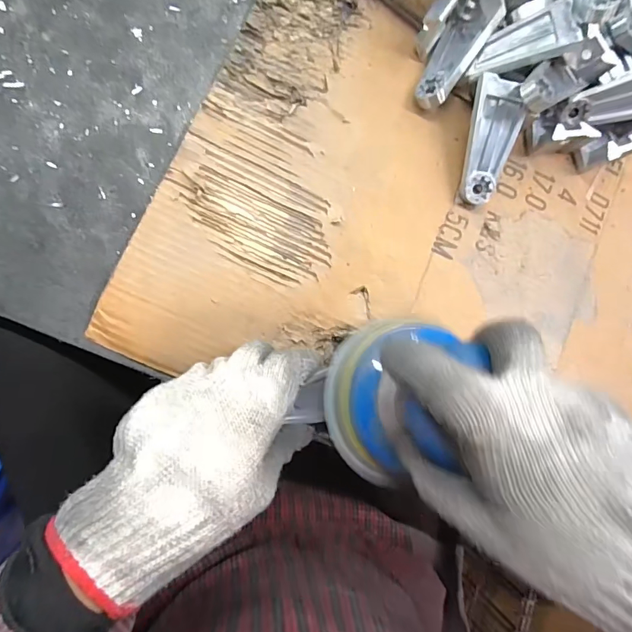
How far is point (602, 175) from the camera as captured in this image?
36.3 cm

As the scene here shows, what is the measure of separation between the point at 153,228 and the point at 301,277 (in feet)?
0.373

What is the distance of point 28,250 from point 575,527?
0.360 meters

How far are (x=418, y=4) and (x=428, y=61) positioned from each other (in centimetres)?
4.3

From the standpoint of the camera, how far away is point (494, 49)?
322 mm

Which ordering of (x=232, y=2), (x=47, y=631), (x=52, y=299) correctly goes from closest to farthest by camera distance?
(x=47, y=631)
(x=52, y=299)
(x=232, y=2)

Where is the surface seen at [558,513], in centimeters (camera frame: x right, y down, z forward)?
(10.5, 8.6, 18.3)

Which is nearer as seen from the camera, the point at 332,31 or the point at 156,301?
the point at 156,301

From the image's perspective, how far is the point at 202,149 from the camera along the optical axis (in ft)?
0.999

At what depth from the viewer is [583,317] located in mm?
358

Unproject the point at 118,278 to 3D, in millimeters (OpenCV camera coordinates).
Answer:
(-140, -27, 288)

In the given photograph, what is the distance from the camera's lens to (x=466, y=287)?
0.338 metres

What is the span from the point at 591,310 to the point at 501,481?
24.3 centimetres

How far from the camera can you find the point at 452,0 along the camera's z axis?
299 millimetres

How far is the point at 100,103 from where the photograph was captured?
0.982ft

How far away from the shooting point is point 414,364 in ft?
0.684

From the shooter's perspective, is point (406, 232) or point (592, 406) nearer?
point (592, 406)

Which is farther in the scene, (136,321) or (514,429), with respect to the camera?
(136,321)

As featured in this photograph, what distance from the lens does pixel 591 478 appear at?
0.184 metres

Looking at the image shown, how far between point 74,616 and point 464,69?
43.5cm

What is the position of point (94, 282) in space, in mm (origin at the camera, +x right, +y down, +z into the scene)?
(-159, -24, 291)

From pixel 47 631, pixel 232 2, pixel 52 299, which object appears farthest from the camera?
pixel 232 2

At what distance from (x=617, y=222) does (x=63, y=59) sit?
476mm
